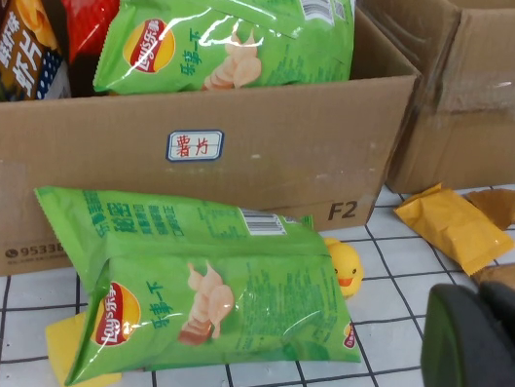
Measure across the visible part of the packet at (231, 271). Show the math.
True span: about 16.4 cm
Opposite edges: (82, 284), (331, 263)
Apparent span = sqrt((331 - 82)^2 + (284 - 263)^2) = 250 px
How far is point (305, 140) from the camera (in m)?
0.42
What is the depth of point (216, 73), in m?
0.38
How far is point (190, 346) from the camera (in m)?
0.35
